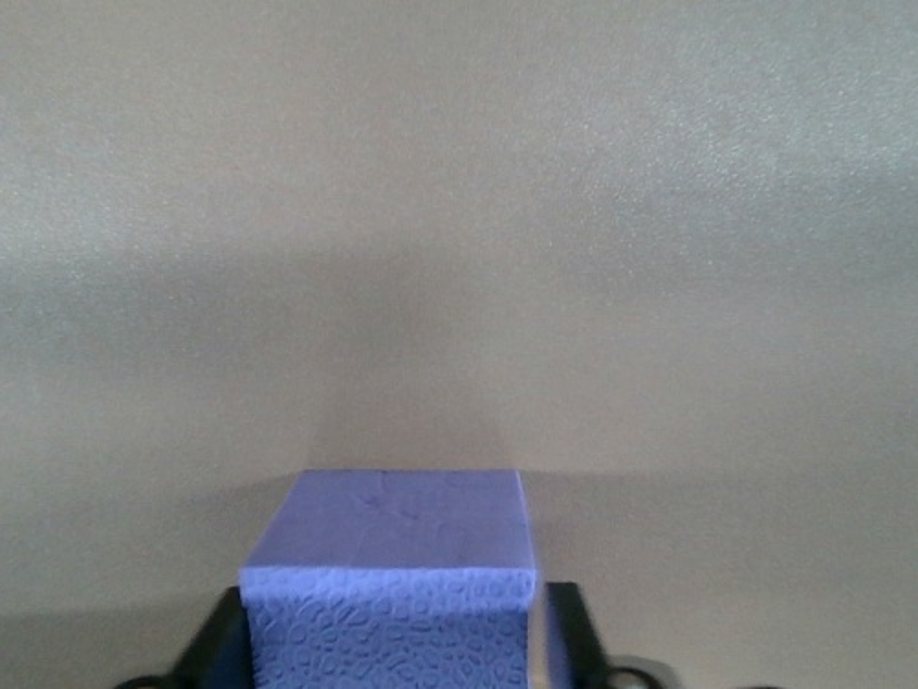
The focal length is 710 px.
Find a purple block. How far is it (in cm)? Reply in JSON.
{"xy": [391, 579], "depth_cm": 13.6}
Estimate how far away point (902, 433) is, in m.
0.19
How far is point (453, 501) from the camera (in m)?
0.17
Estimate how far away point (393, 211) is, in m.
0.18
